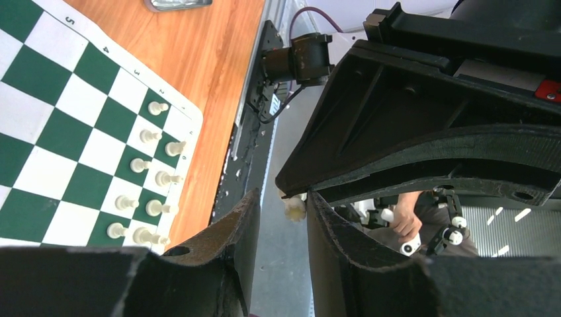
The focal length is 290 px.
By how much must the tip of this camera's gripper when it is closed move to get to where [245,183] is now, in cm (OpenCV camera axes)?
(-7.0, 2.3, 36.1)

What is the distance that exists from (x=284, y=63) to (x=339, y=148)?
426mm

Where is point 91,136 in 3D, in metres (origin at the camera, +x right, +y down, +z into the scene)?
(-0.190, -0.025, 0.277)

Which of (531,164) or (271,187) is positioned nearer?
(531,164)

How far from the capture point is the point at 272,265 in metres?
0.590

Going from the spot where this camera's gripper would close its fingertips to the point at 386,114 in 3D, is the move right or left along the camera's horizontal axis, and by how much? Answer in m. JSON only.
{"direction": "right", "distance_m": 0.049}

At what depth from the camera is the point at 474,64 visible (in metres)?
0.117

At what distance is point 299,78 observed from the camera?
513 mm

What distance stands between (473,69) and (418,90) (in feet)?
0.071

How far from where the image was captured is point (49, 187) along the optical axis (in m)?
0.246

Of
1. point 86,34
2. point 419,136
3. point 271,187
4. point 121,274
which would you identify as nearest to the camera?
point 121,274

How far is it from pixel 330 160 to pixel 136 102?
0.883 ft

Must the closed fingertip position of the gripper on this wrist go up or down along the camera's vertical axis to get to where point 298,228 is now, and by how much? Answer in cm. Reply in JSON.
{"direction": "down", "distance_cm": 14.8}

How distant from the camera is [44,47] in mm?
243

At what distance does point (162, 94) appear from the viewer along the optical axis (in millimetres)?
353

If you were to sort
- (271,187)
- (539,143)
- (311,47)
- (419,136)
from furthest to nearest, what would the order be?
(271,187), (311,47), (419,136), (539,143)

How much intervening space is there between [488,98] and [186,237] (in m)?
0.375

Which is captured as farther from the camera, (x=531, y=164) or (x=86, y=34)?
(x=86, y=34)

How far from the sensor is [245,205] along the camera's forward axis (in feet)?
0.380

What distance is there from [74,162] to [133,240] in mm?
105

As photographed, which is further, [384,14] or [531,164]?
[384,14]

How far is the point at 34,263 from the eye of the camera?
0.108 feet

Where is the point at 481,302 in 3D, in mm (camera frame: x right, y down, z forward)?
(21, 15, 31)

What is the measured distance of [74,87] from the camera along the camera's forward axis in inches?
10.36

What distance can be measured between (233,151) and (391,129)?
1.244 feet

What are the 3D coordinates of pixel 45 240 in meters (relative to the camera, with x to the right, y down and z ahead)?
(-0.206, 0.068, 0.243)

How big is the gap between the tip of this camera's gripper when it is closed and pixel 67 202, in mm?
226
